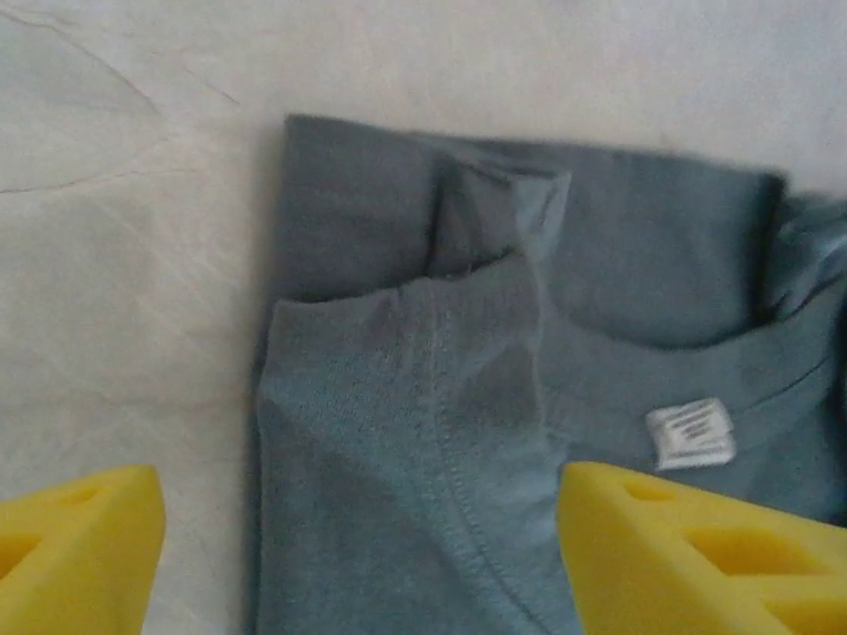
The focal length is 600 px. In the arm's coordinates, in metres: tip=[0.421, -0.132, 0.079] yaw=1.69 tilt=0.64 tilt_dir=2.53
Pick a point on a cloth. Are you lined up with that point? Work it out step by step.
Cloth: at (491, 304)
Where the gripper would land if it went straight down: (268, 430)
Offset right in the picture ≈ 0.047 m
Offset up in the picture ≈ 0.027 m
Picture right, in the arm's axes = (cos(yaw), sin(yaw)) = (cos(1.69), sin(1.69)) = (-0.119, 0.993)
Picture up, in the arm's axes = (-sin(yaw), cos(yaw)) = (-0.993, -0.119)
Move = offset right × picture right + offset up × picture up = 0.047 × (-0.119, 0.993) + 0.027 × (-0.993, -0.119) = (-0.032, 0.043) m
Target = tip + move = (0.421, -0.132) + (-0.032, 0.043) = (0.389, -0.089) m
Distance to move = √((-0.032)² + 0.043²) = 0.054 m
Lined up (within 0.02 m)? 0.054 ≥ 0.02, so no
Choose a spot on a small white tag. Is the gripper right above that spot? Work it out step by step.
Small white tag: at (692, 434)
Where the gripper would land if it went straight down: (268, 430)
Offset right in the picture ≈ 0.126 m
Offset up in the picture ≈ -0.015 m
Picture right, in the arm's axes = (cos(yaw), sin(yaw)) = (cos(1.69), sin(1.69)) = (-0.119, 0.993)
Picture up, in the arm's axes = (-sin(yaw), cos(yaw)) = (-0.993, -0.119)
Move = offset right × picture right + offset up × picture up = 0.126 × (-0.119, 0.993) + (-0.015) × (-0.993, -0.119) = (0.000, 0.127) m
Target = tip + move = (0.421, -0.132) + (0.000, 0.127) = (0.421, -0.005) m
Distance to move = √(0.000² + 0.127²) = 0.127 m
Lined up (within 0.02 m)? 0.127 ≥ 0.02, so no
